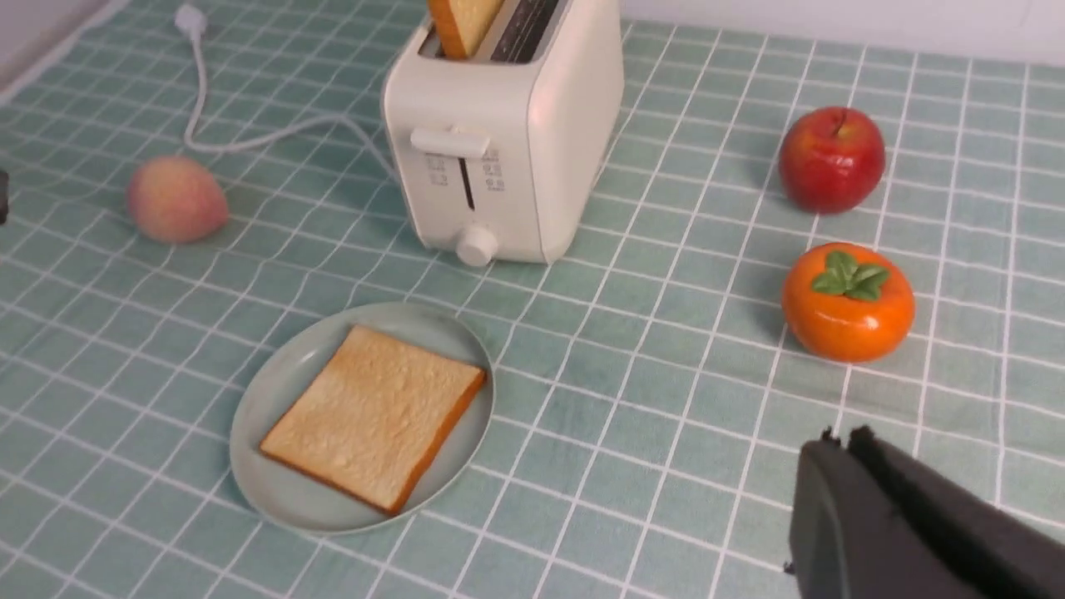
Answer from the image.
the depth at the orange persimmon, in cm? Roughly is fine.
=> Somewhere near 49 cm.
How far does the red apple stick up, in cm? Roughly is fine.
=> It's 7 cm tall.
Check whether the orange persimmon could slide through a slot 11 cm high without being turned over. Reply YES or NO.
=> YES
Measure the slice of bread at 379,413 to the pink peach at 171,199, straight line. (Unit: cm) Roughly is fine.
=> Estimated: 30 cm.
